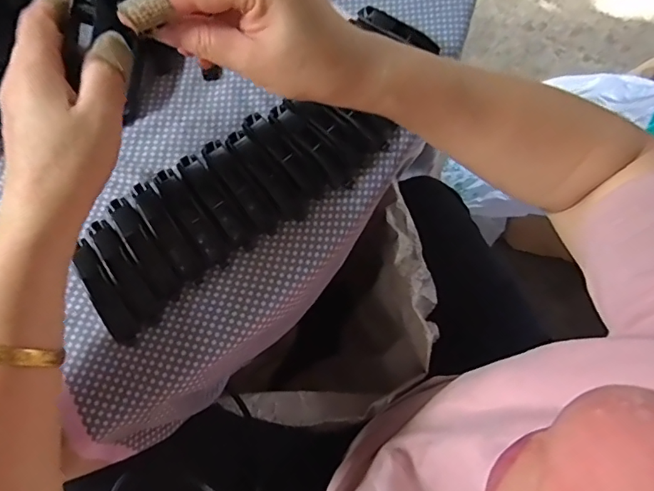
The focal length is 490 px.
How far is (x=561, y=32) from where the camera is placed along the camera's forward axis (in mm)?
1442

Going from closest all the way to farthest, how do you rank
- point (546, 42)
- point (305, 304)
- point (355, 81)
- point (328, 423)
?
1. point (355, 81)
2. point (305, 304)
3. point (328, 423)
4. point (546, 42)

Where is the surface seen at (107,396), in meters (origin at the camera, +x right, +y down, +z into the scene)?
(-0.136, 0.093, 0.293)

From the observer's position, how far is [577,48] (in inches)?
55.98

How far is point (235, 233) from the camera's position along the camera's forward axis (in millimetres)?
325

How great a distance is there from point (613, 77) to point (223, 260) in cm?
97.8

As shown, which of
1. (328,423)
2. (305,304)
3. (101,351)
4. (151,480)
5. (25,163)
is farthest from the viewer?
(328,423)

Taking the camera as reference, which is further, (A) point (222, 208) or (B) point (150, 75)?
(B) point (150, 75)

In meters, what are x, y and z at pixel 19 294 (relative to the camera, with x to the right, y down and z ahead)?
(-0.145, 0.023, 0.221)

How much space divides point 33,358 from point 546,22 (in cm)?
159.4

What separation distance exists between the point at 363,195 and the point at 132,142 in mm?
169

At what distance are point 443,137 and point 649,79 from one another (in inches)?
35.69

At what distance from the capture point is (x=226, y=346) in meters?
0.313

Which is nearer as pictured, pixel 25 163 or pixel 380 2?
pixel 25 163

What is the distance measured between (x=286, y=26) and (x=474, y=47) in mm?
1356

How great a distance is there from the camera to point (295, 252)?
1.085 feet

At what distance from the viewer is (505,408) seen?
1.077 ft

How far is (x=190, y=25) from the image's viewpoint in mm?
245

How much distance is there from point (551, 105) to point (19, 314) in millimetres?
329

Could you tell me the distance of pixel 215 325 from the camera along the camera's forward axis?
312 mm

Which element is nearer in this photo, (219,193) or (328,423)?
(219,193)

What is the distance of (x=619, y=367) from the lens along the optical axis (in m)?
0.272

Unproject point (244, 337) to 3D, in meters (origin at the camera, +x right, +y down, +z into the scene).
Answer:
(-0.055, 0.061, 0.318)
